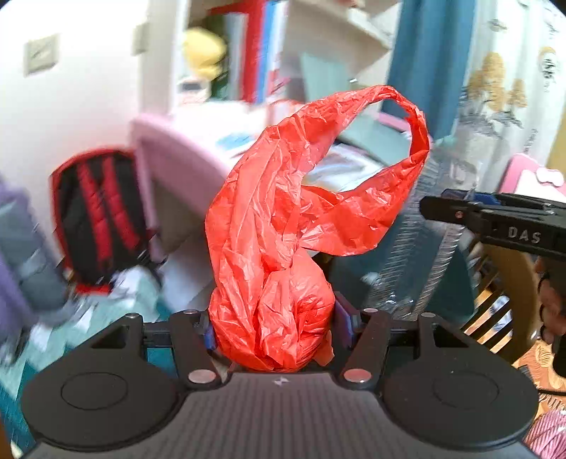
**From where this photo was taken, how far away is point (157,144)? No need to be exact.**
roughly 543 mm

**For this photo, is point (342,38) or point (130,137) closer to the camera?**
point (130,137)

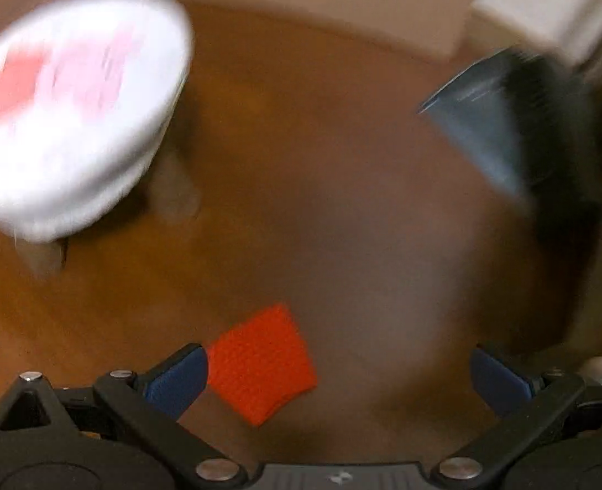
**From where this photo was taken, how far away is point (583,156)? No need to be exact.**
roughly 400 mm

**For this photo, is point (506,148) or point (173,320) closer to the camera?**
point (173,320)

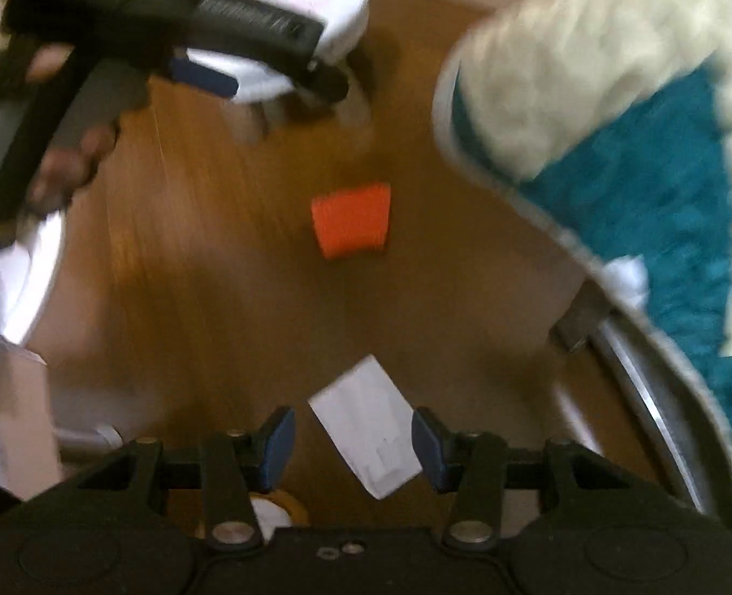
**From where this photo was taken, how far away is point (391,496)? No need to be exact.**
roughly 365 mm

**For this photo, is point (522,367) or point (616,71) closer to the camera?**
point (616,71)

